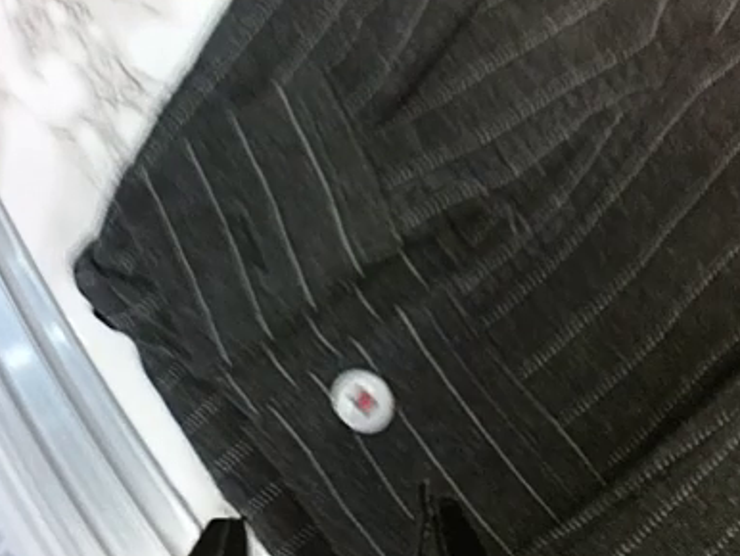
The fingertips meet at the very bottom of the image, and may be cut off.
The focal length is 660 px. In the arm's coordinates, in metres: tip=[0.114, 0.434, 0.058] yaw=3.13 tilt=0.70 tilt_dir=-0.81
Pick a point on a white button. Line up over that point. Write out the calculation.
White button: at (365, 403)
Going straight down, the gripper lands at: (387, 486)
Gap right in the picture ≈ -0.005 m
Gap up in the picture ≈ 0.016 m
Picture right, in the arm's axes = (cos(yaw), sin(yaw)) = (cos(3.13), sin(3.13)) = (-1.000, 0.012)
Picture up, in the arm's axes = (-sin(yaw), cos(yaw)) = (-0.012, -1.000)
Move = gap right × picture right + gap up × picture up = -0.005 × (-1.000, 0.012) + 0.016 × (-0.012, -1.000) = (0.005, -0.016) m
Target = tip + move = (0.114, 0.434) + (0.005, -0.016) = (0.119, 0.418) m
Distance to move = √(0.005² + (-0.016)²) = 0.017 m
Lined up already (within 0.02 m)? 0.017 < 0.02, so yes
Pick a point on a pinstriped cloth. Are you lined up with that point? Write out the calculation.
Pinstriped cloth: at (547, 135)
Going straight down, the gripper lands at: (387, 486)
Gap right in the picture ≈ 0.028 m
Gap up in the picture ≈ 0.065 m
Picture right, in the arm's axes = (cos(yaw), sin(yaw)) = (cos(3.13), sin(3.13)) = (-1.000, 0.012)
Picture up, in the arm's axes = (-sin(yaw), cos(yaw)) = (-0.012, -1.000)
Move = gap right × picture right + gap up × picture up = 0.028 × (-1.000, 0.012) + 0.065 × (-0.012, -1.000) = (-0.029, -0.065) m
Target = tip + move = (0.114, 0.434) + (-0.029, -0.065) = (0.085, 0.369) m
Distance to move = √((-0.029)² + (-0.065)²) = 0.071 m
Lined up (within 0.02 m)? 0.071 ≥ 0.02, so no
